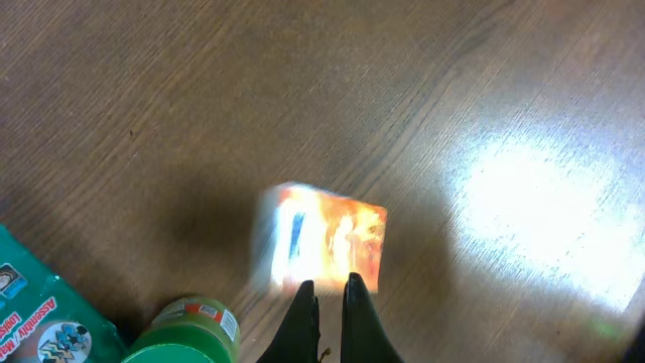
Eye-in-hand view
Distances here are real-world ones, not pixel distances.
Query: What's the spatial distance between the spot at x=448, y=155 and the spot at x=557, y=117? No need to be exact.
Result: 5 inches.
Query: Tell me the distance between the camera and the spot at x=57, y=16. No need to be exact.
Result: 10 inches.
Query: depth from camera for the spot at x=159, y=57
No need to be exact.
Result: 10 inches.
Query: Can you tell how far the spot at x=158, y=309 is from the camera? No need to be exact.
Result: 10 inches.
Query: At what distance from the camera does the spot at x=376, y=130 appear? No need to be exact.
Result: 11 inches.
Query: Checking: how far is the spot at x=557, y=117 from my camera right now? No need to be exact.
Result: 12 inches.
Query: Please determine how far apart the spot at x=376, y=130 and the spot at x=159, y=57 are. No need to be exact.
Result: 7 inches.
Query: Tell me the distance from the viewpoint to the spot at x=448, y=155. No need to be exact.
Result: 12 inches.
